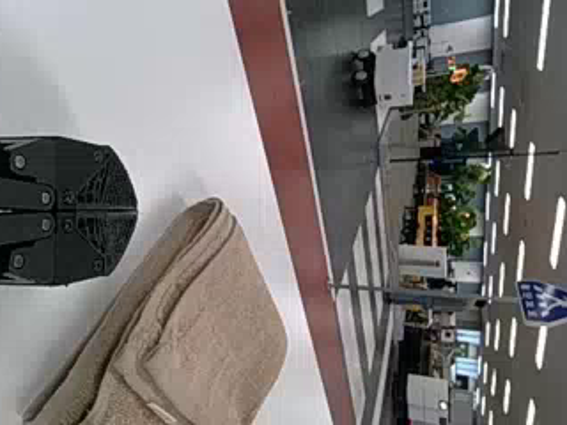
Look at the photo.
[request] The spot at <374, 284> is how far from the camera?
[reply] roughly 5.90 meters
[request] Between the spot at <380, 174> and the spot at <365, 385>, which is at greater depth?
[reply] the spot at <380, 174>
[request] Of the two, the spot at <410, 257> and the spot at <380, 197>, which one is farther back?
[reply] the spot at <410, 257>
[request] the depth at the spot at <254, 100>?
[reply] roughly 2.29 meters
